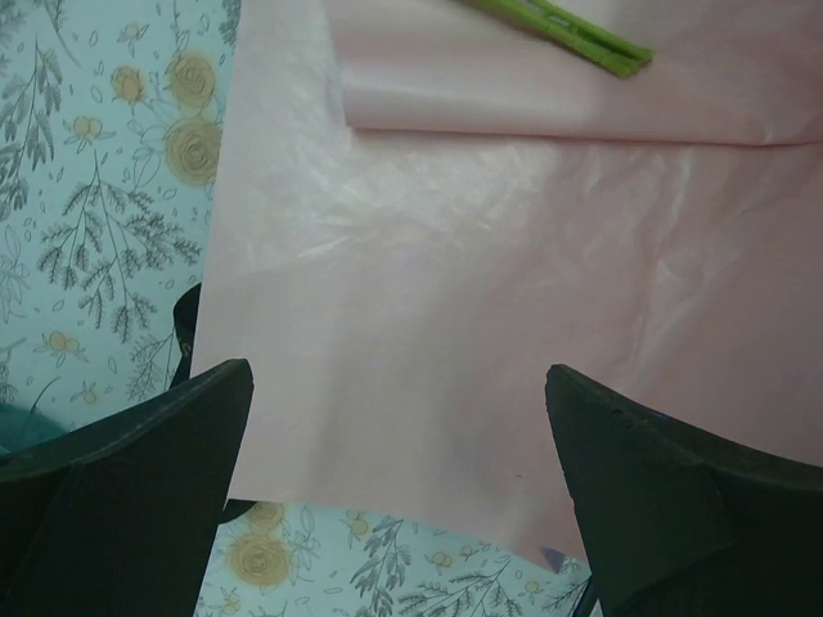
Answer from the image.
1. Is the pink paper @ column 401, row 279 beyond where the jaws end up after a 99mm advance along their pointing direction?
yes
